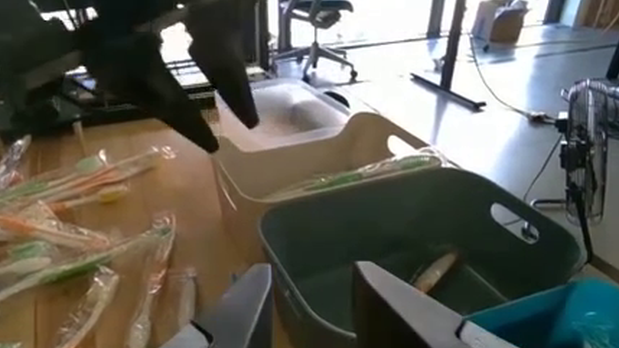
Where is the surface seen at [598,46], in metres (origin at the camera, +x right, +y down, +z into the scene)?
(2.630, -1.157, 4.536)

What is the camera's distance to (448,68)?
11.137 ft

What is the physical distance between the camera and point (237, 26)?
29.2 cm

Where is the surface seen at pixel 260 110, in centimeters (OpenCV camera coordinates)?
(-7.2, -9.0, 67.2)

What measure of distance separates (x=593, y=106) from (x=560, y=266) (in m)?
1.707

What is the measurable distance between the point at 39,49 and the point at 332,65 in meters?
3.720

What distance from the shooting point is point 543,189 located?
2238 mm

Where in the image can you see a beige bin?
(352,171)

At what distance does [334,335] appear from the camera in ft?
0.859

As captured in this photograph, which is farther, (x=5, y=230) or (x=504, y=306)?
(x=5, y=230)

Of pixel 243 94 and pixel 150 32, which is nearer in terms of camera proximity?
pixel 150 32

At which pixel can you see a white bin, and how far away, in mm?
[287, 110], 690 mm

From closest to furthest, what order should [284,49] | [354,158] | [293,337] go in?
1. [293,337]
2. [354,158]
3. [284,49]

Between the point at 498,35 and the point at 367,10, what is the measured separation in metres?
1.253

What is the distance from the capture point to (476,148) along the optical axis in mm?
2638

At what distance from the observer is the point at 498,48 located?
4.440 metres

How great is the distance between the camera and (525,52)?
430.5cm

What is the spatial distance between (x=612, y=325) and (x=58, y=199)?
50.3cm

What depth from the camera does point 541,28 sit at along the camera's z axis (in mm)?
5172
